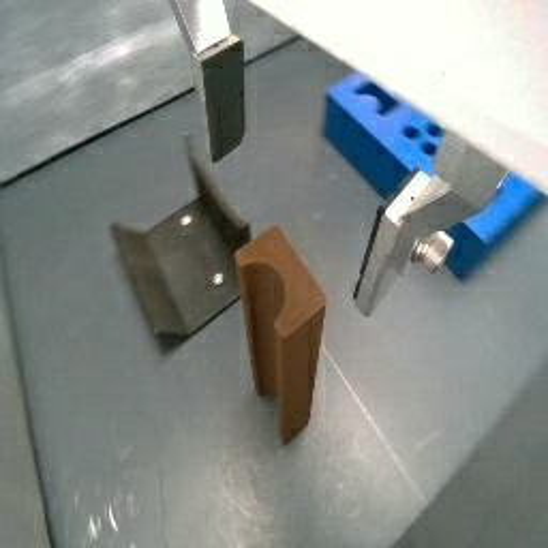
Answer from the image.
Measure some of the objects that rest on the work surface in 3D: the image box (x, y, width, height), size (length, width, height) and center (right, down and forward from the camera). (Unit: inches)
- brown plastic block: [235, 227, 90, 216], [1.9, 1.2, 5.9], [0.2, 1.8, 9.3] in

